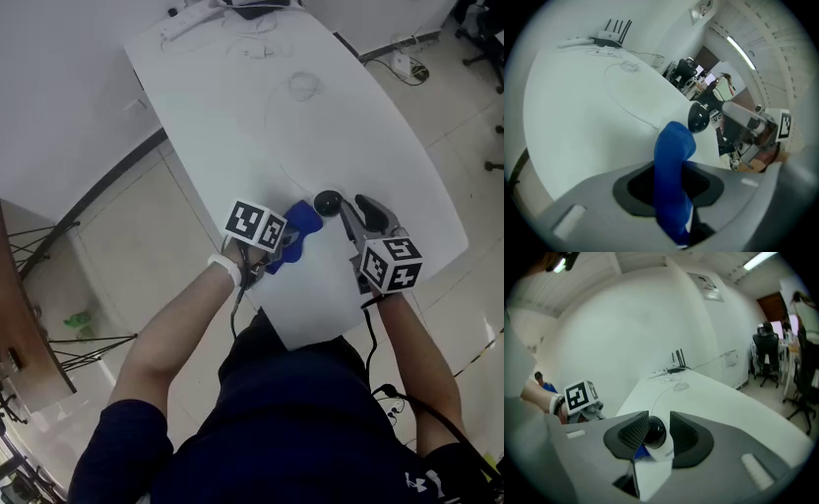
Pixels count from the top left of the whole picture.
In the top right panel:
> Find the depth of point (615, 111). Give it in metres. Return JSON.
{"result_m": 0.143}
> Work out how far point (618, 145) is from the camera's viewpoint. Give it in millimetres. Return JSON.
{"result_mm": 115}
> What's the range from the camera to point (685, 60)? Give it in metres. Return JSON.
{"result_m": 1.321}
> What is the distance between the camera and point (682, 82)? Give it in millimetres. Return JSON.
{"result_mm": 1728}
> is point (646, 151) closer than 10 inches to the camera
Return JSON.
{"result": true}
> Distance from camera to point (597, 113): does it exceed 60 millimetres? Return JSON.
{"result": true}
